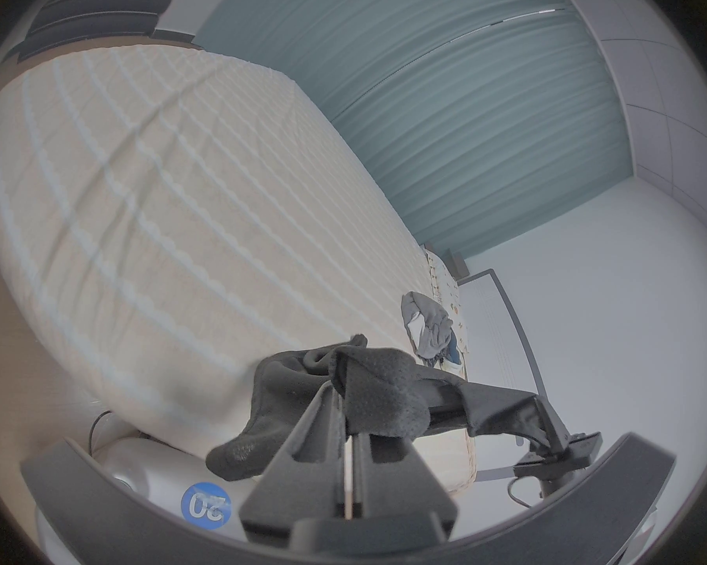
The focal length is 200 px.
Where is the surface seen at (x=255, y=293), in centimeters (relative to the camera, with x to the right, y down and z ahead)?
(-14.3, 1.6, 27.8)

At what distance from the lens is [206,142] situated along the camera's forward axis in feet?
0.908

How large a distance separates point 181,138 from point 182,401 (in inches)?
15.54

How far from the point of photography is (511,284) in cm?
133.4

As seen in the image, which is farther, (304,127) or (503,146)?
(503,146)

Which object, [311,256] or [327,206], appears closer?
[311,256]

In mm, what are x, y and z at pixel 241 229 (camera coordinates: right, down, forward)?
(-181, -86, 296)

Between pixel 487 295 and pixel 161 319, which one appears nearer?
pixel 161 319

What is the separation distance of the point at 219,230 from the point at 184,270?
3.45 inches

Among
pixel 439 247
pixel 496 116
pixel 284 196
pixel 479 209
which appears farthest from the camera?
pixel 439 247

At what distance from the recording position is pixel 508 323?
1.145 m

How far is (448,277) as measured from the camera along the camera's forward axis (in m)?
1.429

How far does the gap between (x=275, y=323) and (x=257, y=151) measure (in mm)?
396

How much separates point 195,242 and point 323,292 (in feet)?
0.802

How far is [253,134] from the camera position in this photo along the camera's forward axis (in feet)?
1.303

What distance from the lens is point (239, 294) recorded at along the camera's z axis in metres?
0.256

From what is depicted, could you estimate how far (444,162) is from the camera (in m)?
1.349

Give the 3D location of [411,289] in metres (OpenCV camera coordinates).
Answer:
(0.263, 0.031, 0.899)

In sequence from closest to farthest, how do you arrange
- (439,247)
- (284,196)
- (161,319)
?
(161,319) → (284,196) → (439,247)

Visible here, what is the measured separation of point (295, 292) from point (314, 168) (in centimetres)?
46.0

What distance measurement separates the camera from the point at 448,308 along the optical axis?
3.631ft

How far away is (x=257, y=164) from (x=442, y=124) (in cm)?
146.5

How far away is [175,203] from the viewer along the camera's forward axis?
0.698 ft
